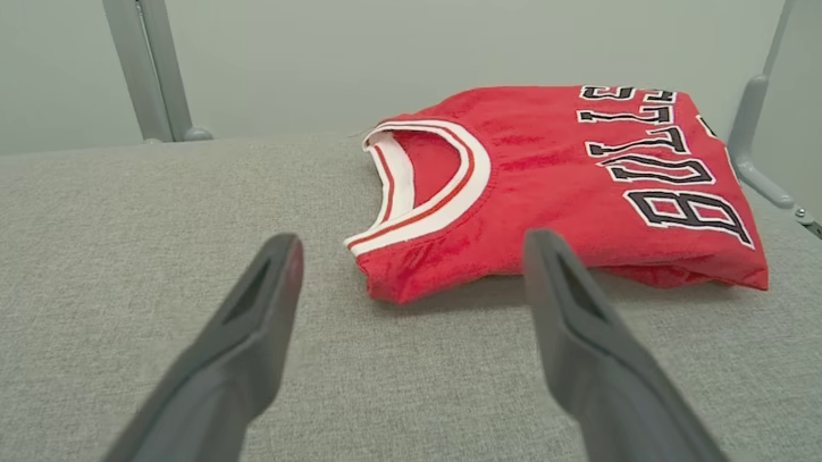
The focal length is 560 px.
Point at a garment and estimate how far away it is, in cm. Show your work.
Pixel: (587, 161)
Opposite edges: (383, 197), (738, 184)
Span in the image = sqrt((738 - 383)**2 + (197 - 184)**2) = 355 px
True span ~ 19.9 cm
Depth = focal length * true span / span in the image = 560 * 19.9 / 355 = 31.4 cm
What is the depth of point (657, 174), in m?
0.305
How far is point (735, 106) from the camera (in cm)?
91.3
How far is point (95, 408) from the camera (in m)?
0.237
